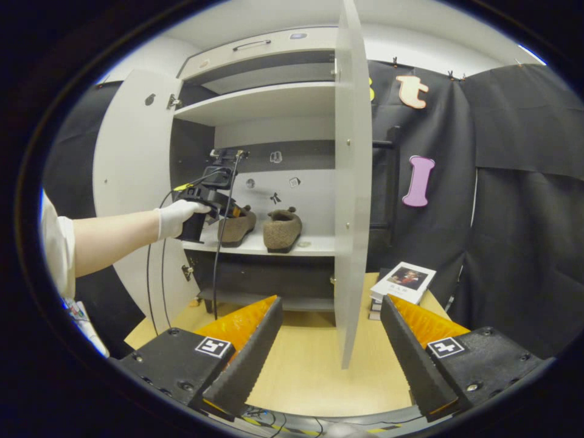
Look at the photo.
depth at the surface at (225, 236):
19.0 inches
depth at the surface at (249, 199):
29.6 inches
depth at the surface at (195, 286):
22.0 inches
